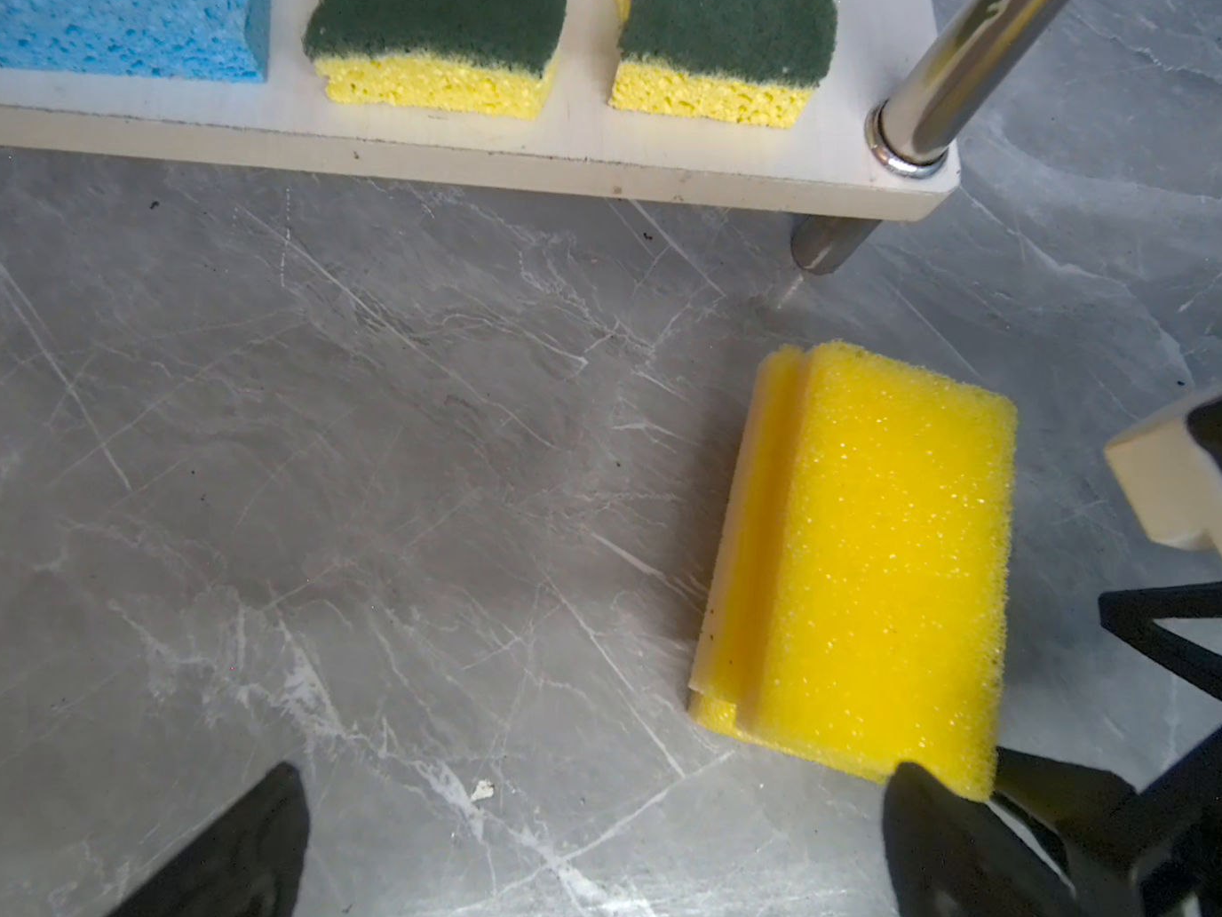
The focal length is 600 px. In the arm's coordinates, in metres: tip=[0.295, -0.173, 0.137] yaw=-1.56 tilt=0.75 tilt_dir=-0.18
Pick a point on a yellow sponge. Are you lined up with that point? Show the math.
Yellow sponge: at (847, 664)
Where the gripper would land if it went straight down: (533, 710)
Error right in the image ≈ 0.082 m
Error up in the image ≈ 0.016 m
Image right, in the arm's axes = (cos(yaw), sin(yaw)) = (cos(-1.56), sin(-1.56)) = (0.011, -1.000)
Image up, in the arm's axes = (-sin(yaw), cos(yaw)) = (1.000, 0.011)
Move = error right × image right + error up × image up = 0.082 × (0.011, -1.000) + 0.016 × (1.000, 0.011) = (0.017, -0.082) m
New position = tip + move = (0.295, -0.173) + (0.017, -0.082) = (0.312, -0.255) m
Distance to move = √(0.017² + (-0.082)²) = 0.084 m
Lined up (within 0.02 m)? 0.084 ≥ 0.02, so no
